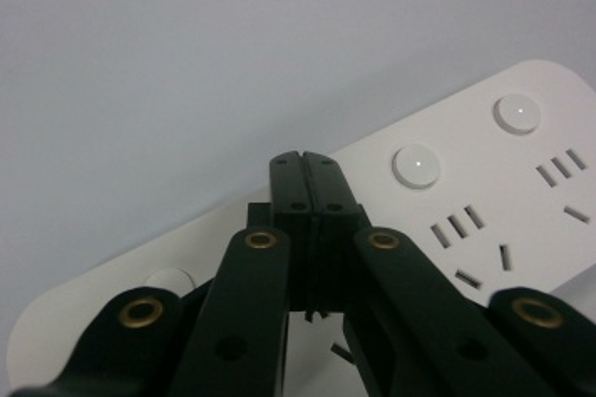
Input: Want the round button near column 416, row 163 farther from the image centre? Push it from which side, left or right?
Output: left
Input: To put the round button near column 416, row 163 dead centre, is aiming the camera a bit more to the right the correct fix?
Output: yes
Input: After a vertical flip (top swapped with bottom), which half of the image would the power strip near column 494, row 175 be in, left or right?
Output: right
